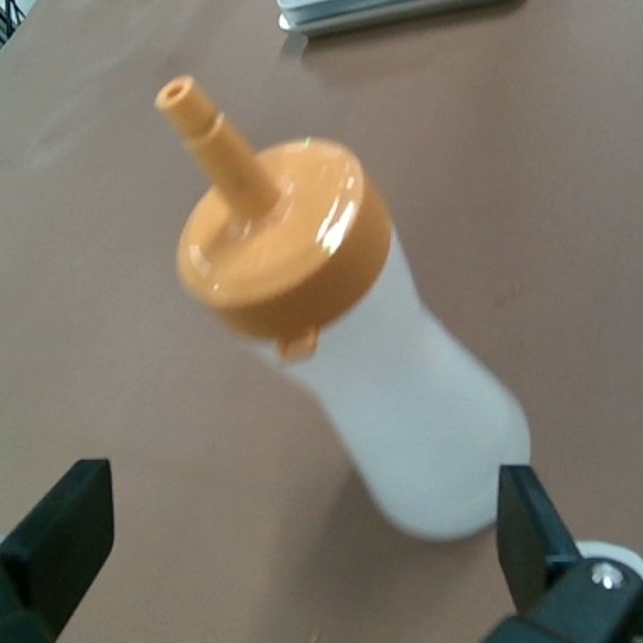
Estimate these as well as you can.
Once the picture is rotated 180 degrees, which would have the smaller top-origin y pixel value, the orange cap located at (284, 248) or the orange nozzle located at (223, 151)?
the orange cap
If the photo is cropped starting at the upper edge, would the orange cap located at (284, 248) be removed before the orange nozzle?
no
